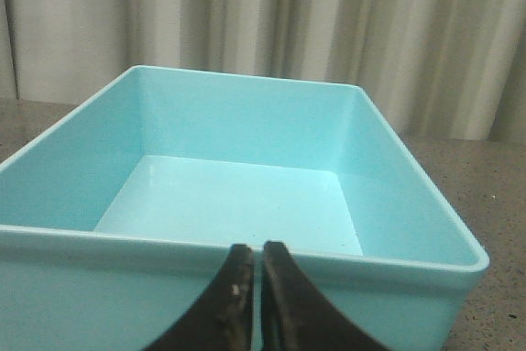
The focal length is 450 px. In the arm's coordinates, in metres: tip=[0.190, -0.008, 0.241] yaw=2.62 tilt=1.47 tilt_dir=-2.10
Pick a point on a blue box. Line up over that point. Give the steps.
Blue box: pixel (343, 186)
Going straight down, the gripper lands: below the image
Offset right in the image ≈ 0.112 m
Offset up in the image ≈ 0.323 m
Image right, in the arm's axes = (cos(yaw), sin(yaw)) = (cos(2.62), sin(2.62)) = (-0.867, 0.498)
Image up, in the arm's axes = (-sin(yaw), cos(yaw)) = (-0.498, -0.867)
Move = offset right · image right + offset up · image up = 0.112 · (-0.867, 0.498) + 0.323 · (-0.498, -0.867) = (-0.258, -0.224) m
Goal = tip + move = (0.190, -0.008) + (-0.258, -0.224) = (-0.068, -0.232) m
Distance to move = √((-0.258)² + (-0.224)²) = 0.342 m
Lined up before moving (within 0.02 m)? 0.342 ≥ 0.02, so no
